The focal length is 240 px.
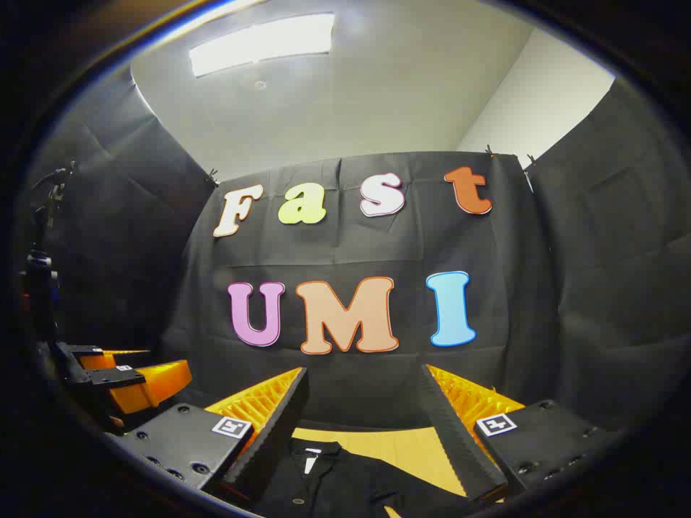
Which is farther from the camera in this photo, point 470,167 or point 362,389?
point 470,167

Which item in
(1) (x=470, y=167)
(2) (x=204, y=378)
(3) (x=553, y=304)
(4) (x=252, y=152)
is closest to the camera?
(3) (x=553, y=304)

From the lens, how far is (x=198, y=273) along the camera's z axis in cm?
104.1

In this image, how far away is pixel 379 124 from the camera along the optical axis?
1966 millimetres

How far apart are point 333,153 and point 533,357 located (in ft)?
8.50

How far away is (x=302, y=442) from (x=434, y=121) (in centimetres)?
275.9

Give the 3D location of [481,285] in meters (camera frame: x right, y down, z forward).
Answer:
(0.488, 0.099, 0.748)

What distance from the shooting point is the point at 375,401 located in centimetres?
67.9

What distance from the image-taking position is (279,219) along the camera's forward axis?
1.04 metres

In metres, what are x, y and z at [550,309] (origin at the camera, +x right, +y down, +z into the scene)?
(0.784, 0.193, 0.640)

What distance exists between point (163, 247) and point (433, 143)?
2575mm

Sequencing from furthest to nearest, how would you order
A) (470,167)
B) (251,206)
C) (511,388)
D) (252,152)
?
1. (252,152)
2. (251,206)
3. (470,167)
4. (511,388)

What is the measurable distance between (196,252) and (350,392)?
105.4 cm

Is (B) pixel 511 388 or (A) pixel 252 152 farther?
(A) pixel 252 152

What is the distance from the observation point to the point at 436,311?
0.75 m

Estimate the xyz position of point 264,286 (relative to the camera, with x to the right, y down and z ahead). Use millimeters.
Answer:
(-331, 121, 926)

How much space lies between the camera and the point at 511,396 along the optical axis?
554mm

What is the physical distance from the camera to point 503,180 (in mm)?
880

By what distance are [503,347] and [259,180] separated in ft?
4.71

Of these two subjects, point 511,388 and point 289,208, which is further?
point 289,208

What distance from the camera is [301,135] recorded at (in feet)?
6.82

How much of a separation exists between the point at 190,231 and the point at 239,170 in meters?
1.78

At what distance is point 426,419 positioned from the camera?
0.61m
